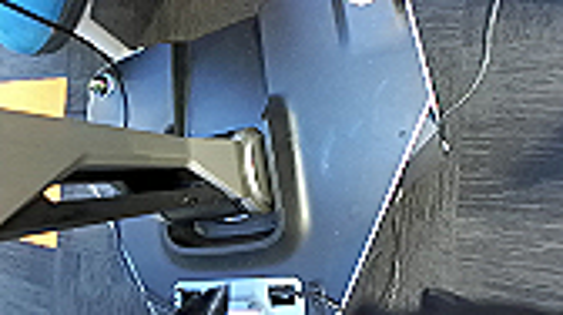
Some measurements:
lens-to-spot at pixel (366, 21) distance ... 432 mm
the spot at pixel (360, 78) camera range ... 425 mm
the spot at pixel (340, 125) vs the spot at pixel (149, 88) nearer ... The spot at pixel (340, 125)
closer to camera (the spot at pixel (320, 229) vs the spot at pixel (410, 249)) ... The spot at pixel (320, 229)
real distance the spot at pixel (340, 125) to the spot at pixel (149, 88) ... 394 mm
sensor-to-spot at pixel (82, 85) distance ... 1013 mm
